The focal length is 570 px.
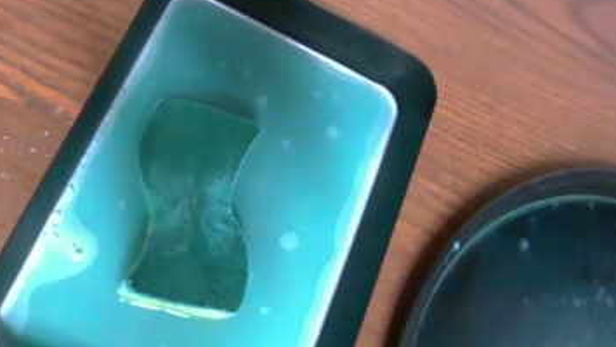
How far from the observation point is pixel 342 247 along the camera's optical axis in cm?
36.0

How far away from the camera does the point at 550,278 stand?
40.9cm

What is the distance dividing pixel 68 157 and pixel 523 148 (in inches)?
12.52

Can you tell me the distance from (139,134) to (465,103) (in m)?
0.236

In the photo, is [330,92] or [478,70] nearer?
[330,92]

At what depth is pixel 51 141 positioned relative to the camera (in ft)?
1.031

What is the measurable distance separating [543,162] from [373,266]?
0.542ft

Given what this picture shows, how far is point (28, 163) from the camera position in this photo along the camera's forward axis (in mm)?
306

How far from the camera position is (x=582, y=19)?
1.612ft

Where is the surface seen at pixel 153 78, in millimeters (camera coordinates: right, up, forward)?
(-97, 59, 343)

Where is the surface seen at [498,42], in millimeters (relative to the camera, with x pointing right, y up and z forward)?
(142, 99, 455)

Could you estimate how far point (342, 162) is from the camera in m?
0.374

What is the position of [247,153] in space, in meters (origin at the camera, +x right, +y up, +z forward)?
(-0.039, 0.013, 0.353)

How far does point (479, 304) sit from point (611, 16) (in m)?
0.279

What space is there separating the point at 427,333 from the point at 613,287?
0.486 ft

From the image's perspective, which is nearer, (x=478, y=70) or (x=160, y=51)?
(x=160, y=51)

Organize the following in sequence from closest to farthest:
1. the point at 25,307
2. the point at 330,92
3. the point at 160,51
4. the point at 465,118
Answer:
the point at 25,307
the point at 160,51
the point at 330,92
the point at 465,118

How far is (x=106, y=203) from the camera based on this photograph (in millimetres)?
313

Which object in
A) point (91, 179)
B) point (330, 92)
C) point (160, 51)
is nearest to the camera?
point (91, 179)

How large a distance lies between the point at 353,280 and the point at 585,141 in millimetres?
225

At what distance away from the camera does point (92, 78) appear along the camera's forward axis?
33.3 centimetres

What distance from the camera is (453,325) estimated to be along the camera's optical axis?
374 mm

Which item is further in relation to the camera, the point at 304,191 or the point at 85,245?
the point at 304,191
